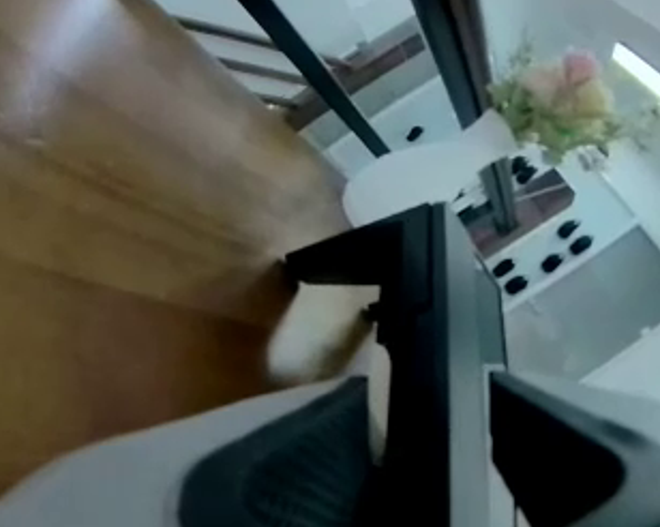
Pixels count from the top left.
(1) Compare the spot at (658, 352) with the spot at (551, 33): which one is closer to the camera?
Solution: the spot at (658, 352)
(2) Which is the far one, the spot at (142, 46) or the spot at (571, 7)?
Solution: the spot at (571, 7)
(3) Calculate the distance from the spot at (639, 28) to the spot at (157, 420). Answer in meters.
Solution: 2.15 m
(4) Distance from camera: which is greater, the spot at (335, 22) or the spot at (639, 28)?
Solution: the spot at (335, 22)
